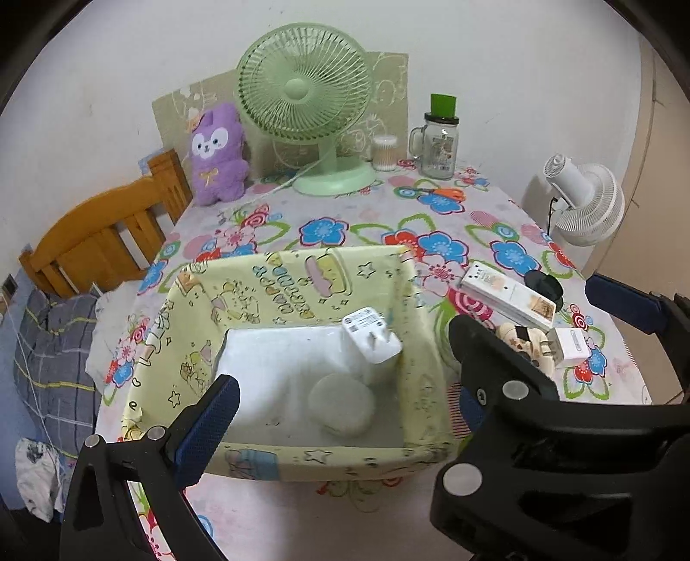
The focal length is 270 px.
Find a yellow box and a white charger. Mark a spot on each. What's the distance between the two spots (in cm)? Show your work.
Yellow box: pixel (302, 276), depth ≈ 21.6 cm
White charger: pixel (372, 335), depth ≈ 19.3 cm
Offset in the image plane ≈ 7.1 cm
Depth offset = 21.6 - 19.3 = 2.3 cm
Total distance = √(offset in the image plane² + depth offset²) = √(7.1² + 2.3²) = 7.5 cm
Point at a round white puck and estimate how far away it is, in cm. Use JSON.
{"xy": [341, 408], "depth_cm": 19.2}
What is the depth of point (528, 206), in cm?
74.0
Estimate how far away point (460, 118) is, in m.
0.520
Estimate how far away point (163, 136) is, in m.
0.434
